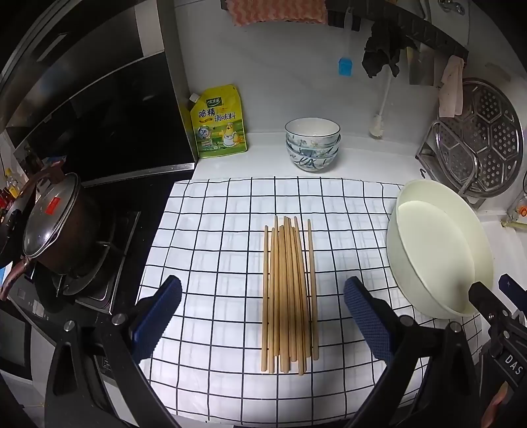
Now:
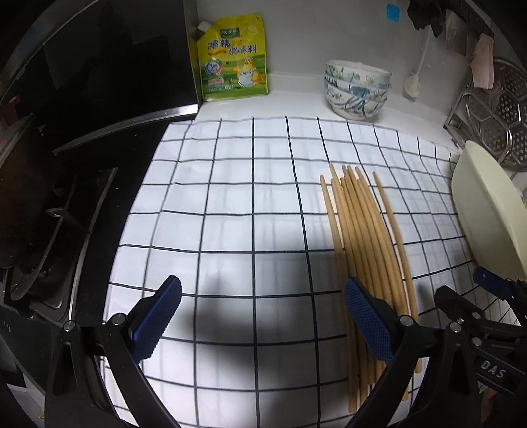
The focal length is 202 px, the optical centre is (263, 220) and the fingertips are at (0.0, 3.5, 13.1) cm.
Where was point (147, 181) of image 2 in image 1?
[161, 226]
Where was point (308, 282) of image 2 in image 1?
[244, 291]
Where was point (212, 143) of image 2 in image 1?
[201, 200]
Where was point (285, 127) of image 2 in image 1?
[249, 187]
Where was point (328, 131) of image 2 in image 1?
[281, 188]
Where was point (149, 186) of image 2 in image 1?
[162, 230]
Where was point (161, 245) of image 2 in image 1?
[169, 266]
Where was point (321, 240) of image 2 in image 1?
[257, 268]
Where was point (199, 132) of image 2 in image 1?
[193, 191]
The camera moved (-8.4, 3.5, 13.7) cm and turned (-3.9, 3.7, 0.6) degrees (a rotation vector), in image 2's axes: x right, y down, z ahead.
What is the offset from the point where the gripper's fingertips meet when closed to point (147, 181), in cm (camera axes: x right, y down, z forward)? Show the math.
Match in image 1: (161, 226)
Lens distortion: too large to triangulate
Depth ~ 20.4 cm
Right of the camera ~ -13.4 cm
Down from the camera ~ -4.5 cm
Offset = (right, down, depth) - fingertips = (-13.4, -4.5, 20.4) - (0.0, 3.5, 13.1) = (-13.4, -8.0, 7.3) cm
Between the fingers? no
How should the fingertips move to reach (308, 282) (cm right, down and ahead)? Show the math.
Match in image 1: (244, 291)
Lens distortion: small
Without the rotation = (244, 291) rotated by (3.9, -3.7, -0.6) degrees = (232, 277)
Parallax in x = 232 - 308 = -76 px
Pixels from centre = 232 - 263 = -31 px
Depth = (focal length * move right - pixels from centre * move ahead) / parallax = (202 * (-8.4) - (-31) * 13.7) / (-76) = (-1696.8 - (-424.7)) / (-76) = -1272.1 / (-76) = 16.7 cm
Right of the camera ~ 4.0 cm
Down from the camera ~ 5.4 cm
Offset = (right, down, depth) - fingertips = (4.0, 5.4, 16.7) - (0.0, 3.5, 13.1) = (4.0, 1.9, 3.6) cm
Between the fingers? no
